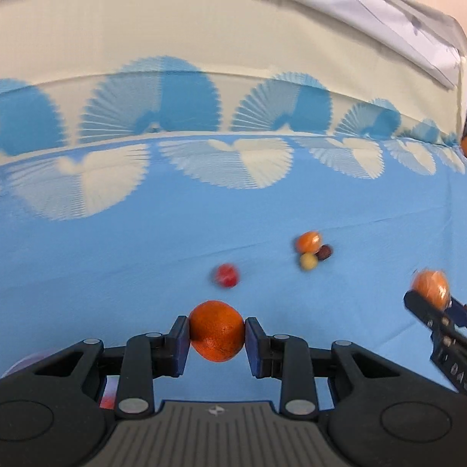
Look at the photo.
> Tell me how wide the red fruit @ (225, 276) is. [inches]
Around 1.2 inches, I'd say.
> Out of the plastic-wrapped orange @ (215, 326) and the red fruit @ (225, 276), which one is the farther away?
The red fruit, I'd say.
